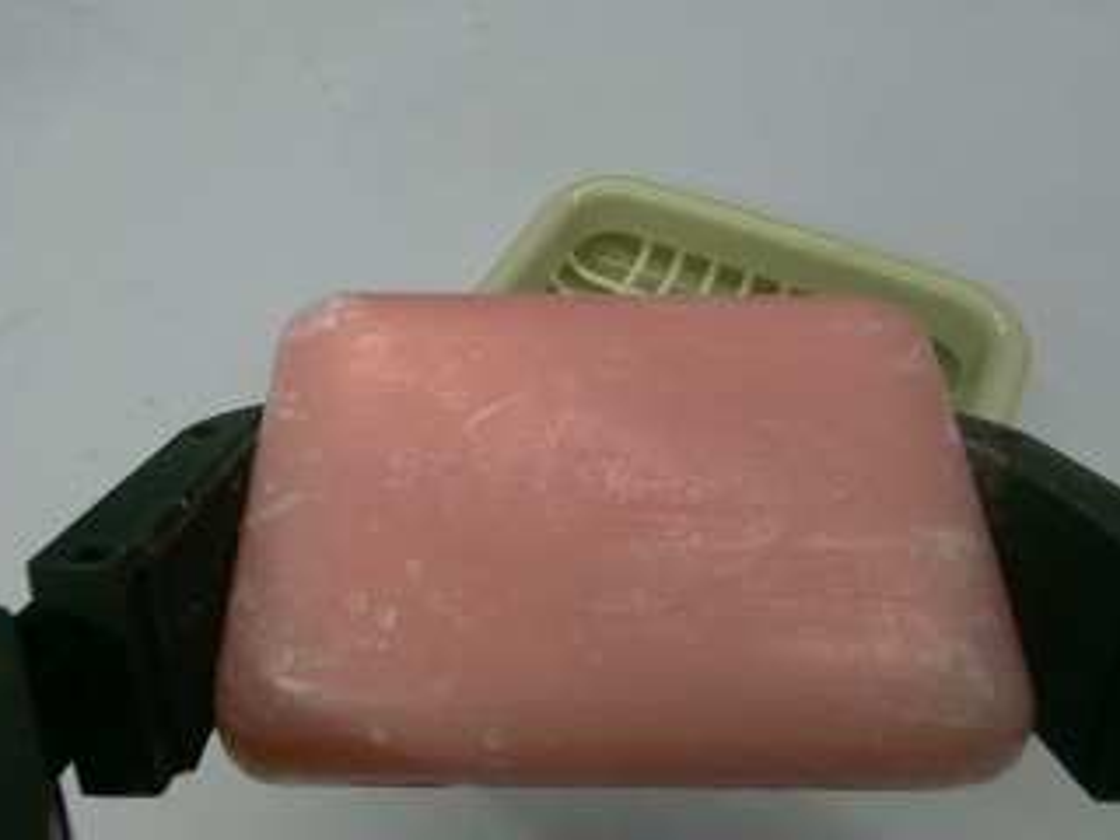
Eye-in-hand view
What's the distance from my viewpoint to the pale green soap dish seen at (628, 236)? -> The pale green soap dish seen at (628, 236) sits about 0.213 m away.
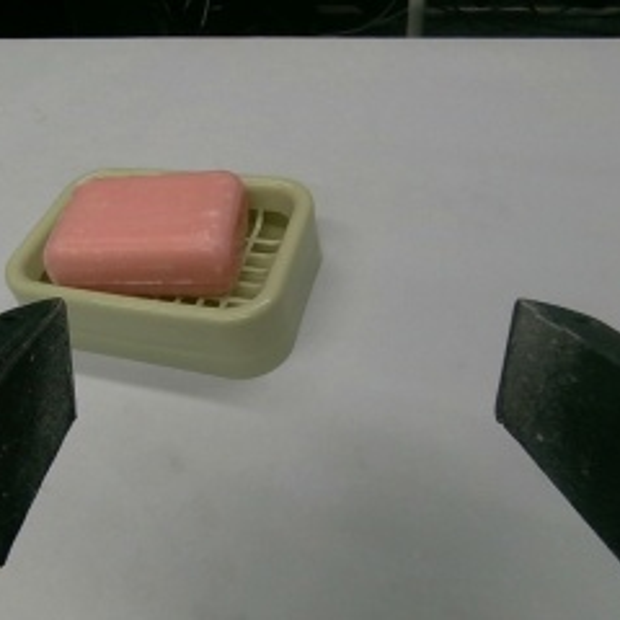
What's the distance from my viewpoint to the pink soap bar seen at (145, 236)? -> The pink soap bar seen at (145, 236) sits about 0.215 m away.
